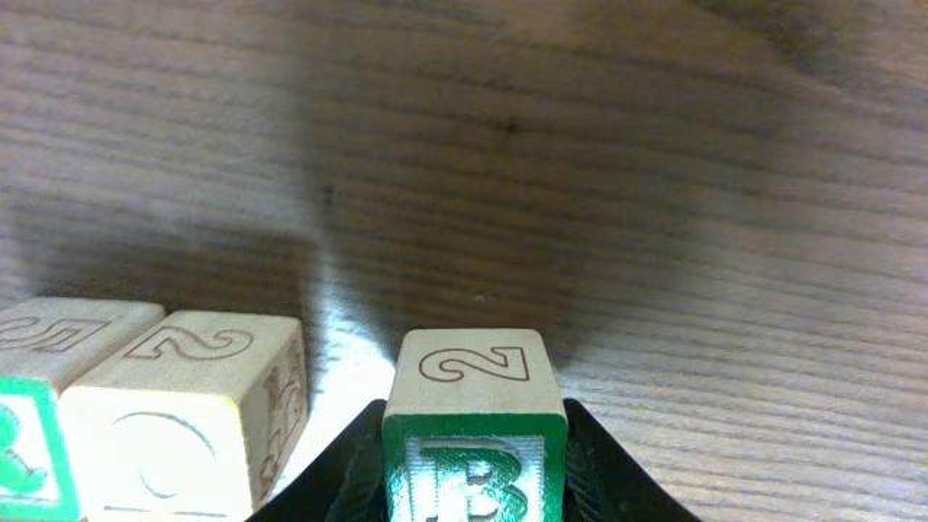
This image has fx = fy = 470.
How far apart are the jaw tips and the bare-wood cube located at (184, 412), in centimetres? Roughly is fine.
approx 5 centimetres
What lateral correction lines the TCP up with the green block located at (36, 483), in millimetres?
Around 74 millimetres left.
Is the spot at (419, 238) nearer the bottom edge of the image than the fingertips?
No.
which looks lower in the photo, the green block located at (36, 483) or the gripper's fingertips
In the photo, the green block located at (36, 483) appears lower than the gripper's fingertips.
